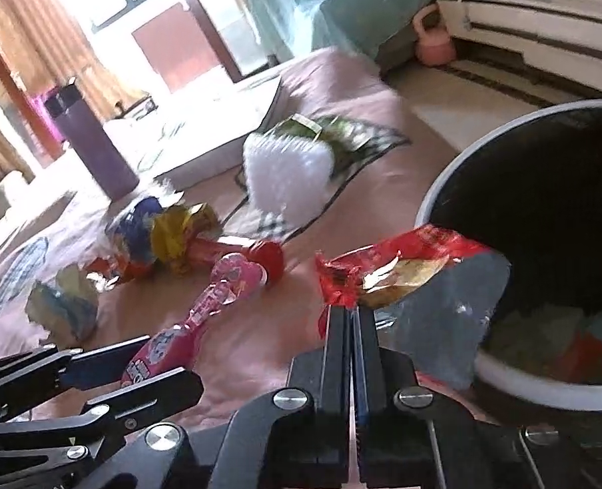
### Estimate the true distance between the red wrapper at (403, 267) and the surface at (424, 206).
~3.4 inches.

